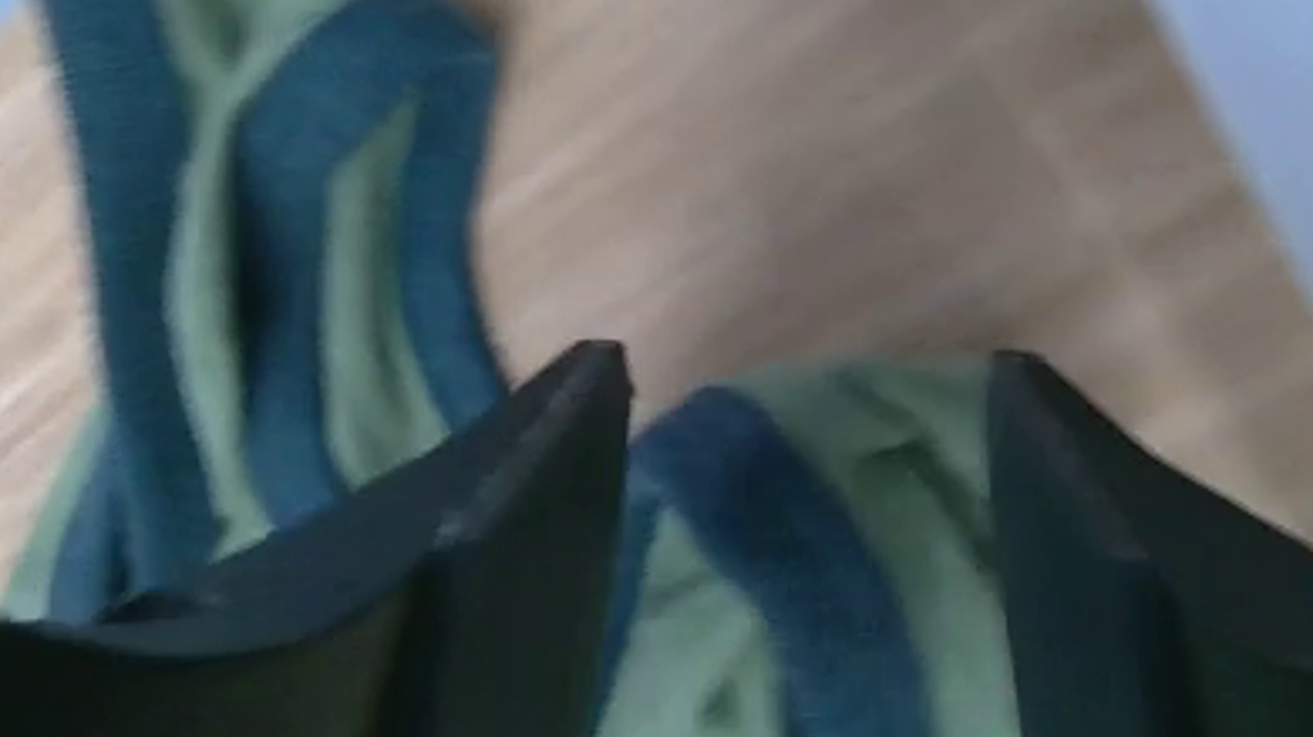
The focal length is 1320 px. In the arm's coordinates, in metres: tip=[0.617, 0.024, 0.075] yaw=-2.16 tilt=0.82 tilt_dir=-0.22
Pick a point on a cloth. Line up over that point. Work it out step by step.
Cloth: pixel (237, 129)
Going straight down, the gripper lands at: (923, 297)
Gap right in the image: about -0.111 m
Gap up in the image: about 0.022 m
Image right, in the arm's axes = (cos(yaw), sin(yaw)) = (cos(-2.16), sin(-2.16)) = (-0.556, -0.831)
Image up, in the arm's axes = (-sin(yaw), cos(yaw)) = (0.831, -0.556)
Move = gap right * image right + gap up * image up = -0.111 * (-0.556, -0.831) + 0.022 * (0.831, -0.556) = (0.080, 0.080) m
Target = tip + move = (0.617, 0.024) + (0.080, 0.080) = (0.697, 0.104) m
Length of the move = sqrt(0.080^2 + 0.080^2) = 0.113 m
Lined up to begin with (within 0.02 m)? 0.113 >= 0.02, so no
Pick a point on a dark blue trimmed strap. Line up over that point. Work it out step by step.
Dark blue trimmed strap: pixel (769, 519)
Going straight down, the gripper lands at: (923, 297)
Gap right in the image: about -0.009 m
Gap up in the image: about -0.023 m
Image right, in the arm's axes = (cos(yaw), sin(yaw)) = (cos(-2.16), sin(-2.16)) = (-0.556, -0.831)
Image up, in the arm's axes = (-sin(yaw), cos(yaw)) = (0.831, -0.556)
Move = gap right * image right + gap up * image up = -0.009 * (-0.556, -0.831) + (-0.023) * (0.831, -0.556) = (-0.014, 0.020) m
Target = tip + move = (0.617, 0.024) + (-0.014, 0.020) = (0.603, 0.044) m
Length of the move = sqrt((-0.014)^2 + 0.020^2) = 0.024 m
Lined up to begin with (within 0.02 m)? 0.024 >= 0.02, so no
